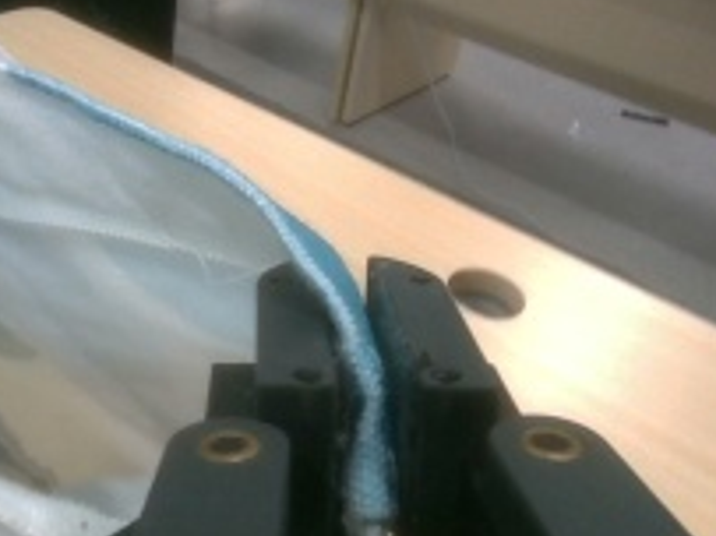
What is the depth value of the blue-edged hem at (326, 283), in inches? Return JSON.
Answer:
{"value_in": 4.0}
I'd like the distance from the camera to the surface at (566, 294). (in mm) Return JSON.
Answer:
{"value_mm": 506}
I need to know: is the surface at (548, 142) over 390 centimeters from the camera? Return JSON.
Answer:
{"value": false}
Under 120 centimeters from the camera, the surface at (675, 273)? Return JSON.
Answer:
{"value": false}
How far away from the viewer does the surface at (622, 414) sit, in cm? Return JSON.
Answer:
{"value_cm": 43.1}
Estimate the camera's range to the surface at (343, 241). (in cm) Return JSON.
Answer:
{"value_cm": 50.8}
